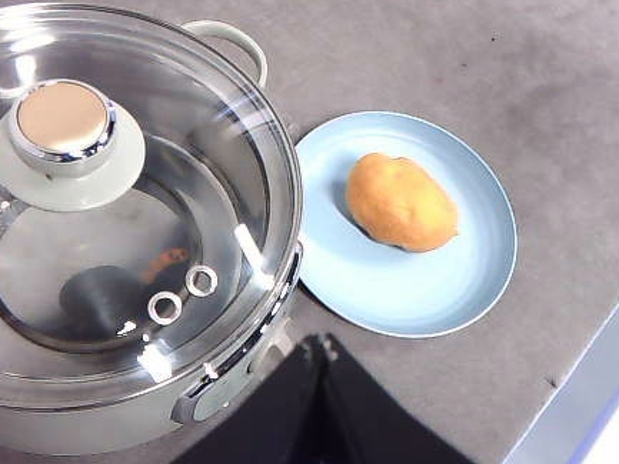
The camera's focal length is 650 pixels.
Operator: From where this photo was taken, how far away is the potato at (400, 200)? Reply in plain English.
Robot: The camera sees the potato at (400, 200) at a depth of 49.1 cm.
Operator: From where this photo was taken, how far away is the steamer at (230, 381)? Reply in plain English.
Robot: The camera sees the steamer at (230, 381) at a depth of 37.0 cm.
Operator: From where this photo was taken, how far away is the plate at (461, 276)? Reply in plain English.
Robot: The camera sees the plate at (461, 276) at a depth of 52.2 cm.
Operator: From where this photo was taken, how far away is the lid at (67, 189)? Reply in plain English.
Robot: The camera sees the lid at (67, 189) at a depth of 31.2 cm.
